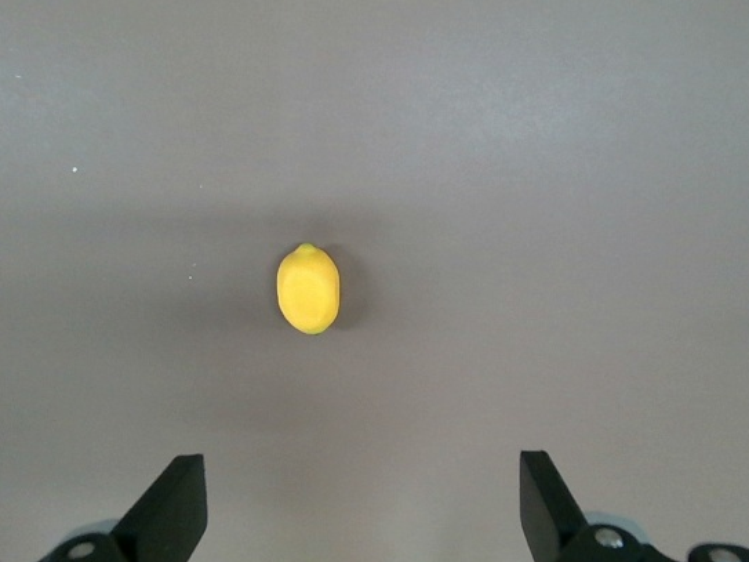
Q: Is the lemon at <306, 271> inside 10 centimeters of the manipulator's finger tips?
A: No.
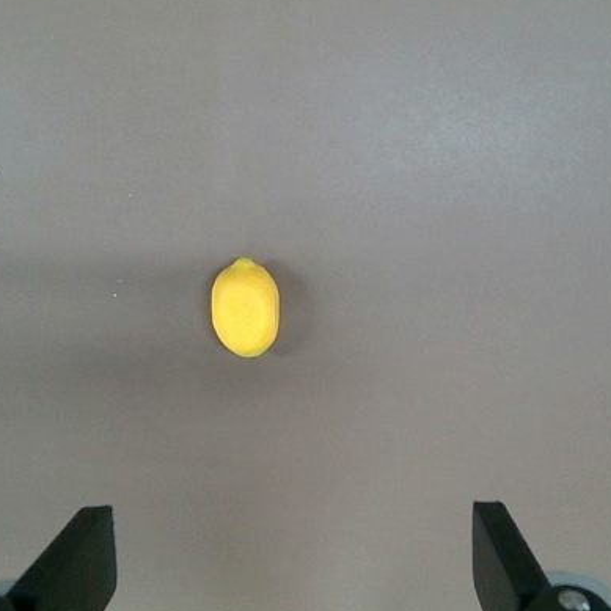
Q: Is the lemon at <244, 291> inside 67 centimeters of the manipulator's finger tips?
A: Yes.
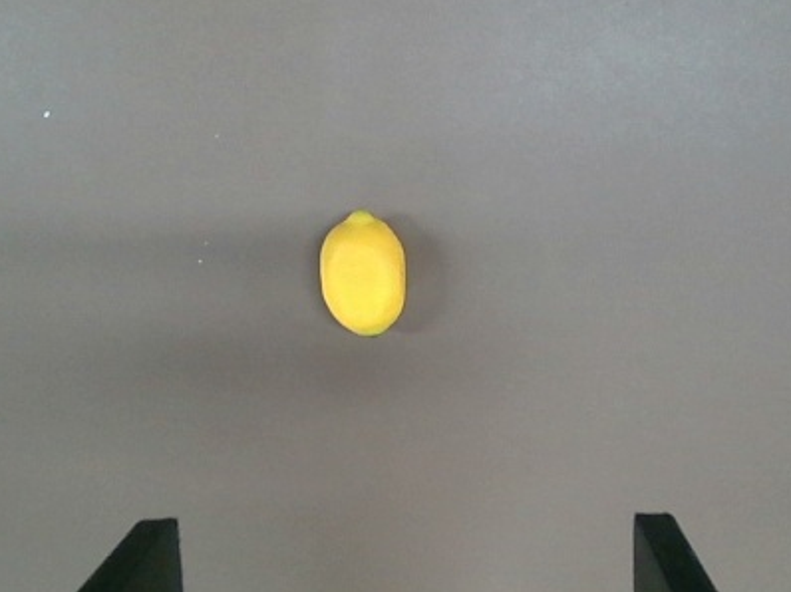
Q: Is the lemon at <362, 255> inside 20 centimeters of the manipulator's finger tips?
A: No.
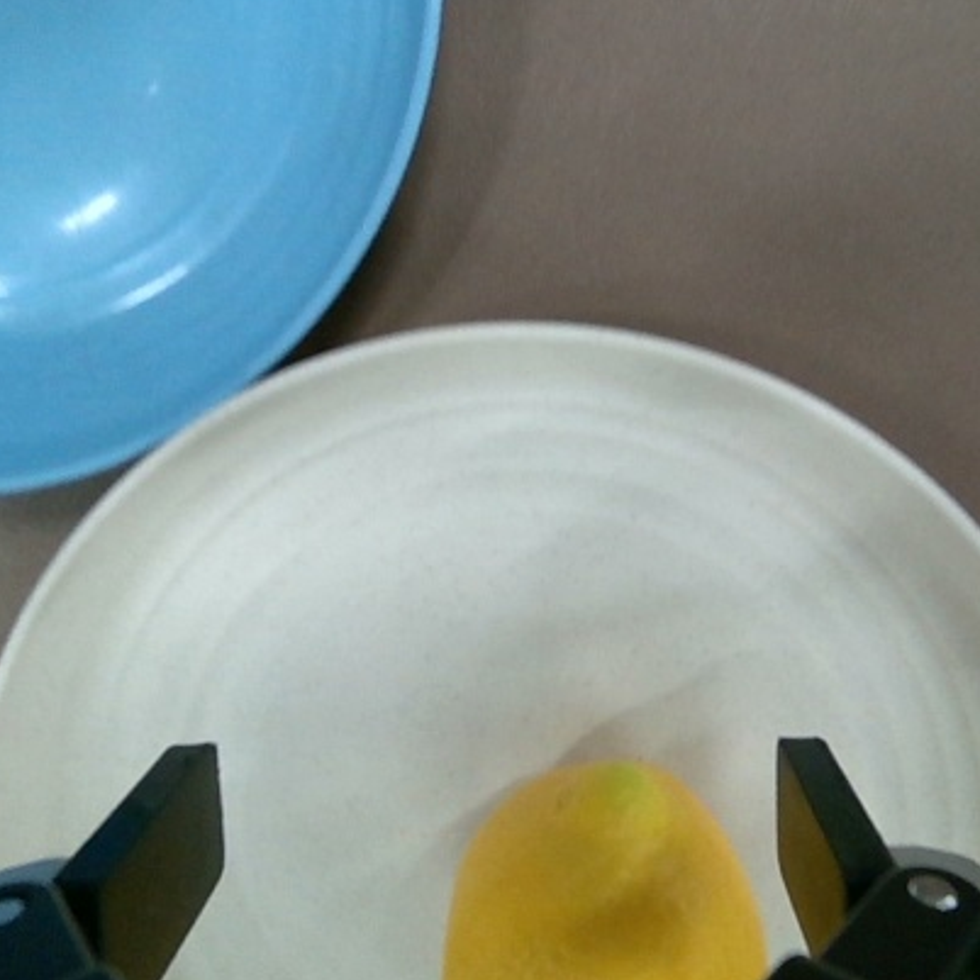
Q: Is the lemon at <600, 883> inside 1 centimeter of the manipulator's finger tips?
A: No.
